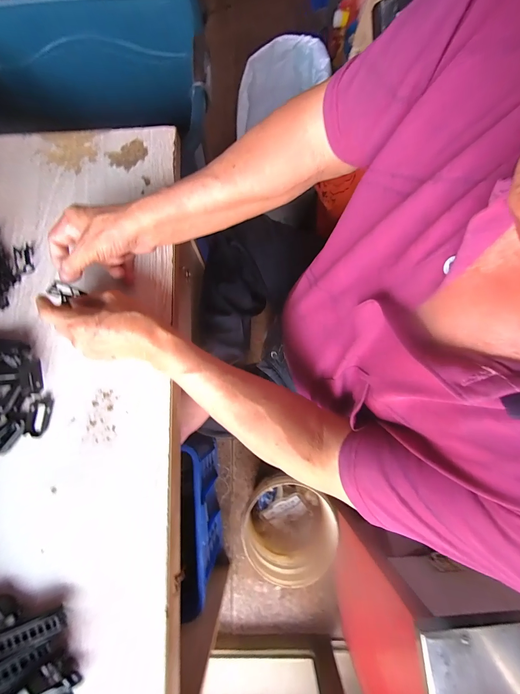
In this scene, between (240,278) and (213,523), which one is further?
(213,523)

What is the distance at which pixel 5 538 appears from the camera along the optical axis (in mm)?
343

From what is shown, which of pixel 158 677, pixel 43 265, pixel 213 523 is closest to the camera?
pixel 158 677

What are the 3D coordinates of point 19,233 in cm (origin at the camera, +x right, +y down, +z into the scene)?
(-34.1, -16.0, 41.5)

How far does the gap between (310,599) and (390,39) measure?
4.412 feet

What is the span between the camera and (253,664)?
39.22 inches

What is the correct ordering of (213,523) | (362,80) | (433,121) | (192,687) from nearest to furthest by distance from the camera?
(433,121)
(362,80)
(192,687)
(213,523)

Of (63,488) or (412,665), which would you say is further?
(412,665)

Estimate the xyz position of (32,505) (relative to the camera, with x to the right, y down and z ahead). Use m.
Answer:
(-0.272, 0.189, 0.349)

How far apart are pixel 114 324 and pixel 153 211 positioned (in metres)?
0.13

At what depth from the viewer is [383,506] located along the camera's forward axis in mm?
241

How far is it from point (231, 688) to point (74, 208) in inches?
53.67

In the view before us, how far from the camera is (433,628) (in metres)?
0.38

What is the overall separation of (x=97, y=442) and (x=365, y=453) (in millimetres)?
312

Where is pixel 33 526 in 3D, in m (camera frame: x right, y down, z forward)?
(-0.266, 0.211, 0.344)

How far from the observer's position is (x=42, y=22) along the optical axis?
61.1 cm

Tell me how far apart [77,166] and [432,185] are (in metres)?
0.49

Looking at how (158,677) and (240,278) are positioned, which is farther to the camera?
(240,278)

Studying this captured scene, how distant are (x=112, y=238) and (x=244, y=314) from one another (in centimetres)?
30.0

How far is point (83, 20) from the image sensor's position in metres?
0.61

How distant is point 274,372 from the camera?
0.52 m

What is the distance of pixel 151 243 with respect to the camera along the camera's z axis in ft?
1.16

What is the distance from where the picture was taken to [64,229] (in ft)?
1.13
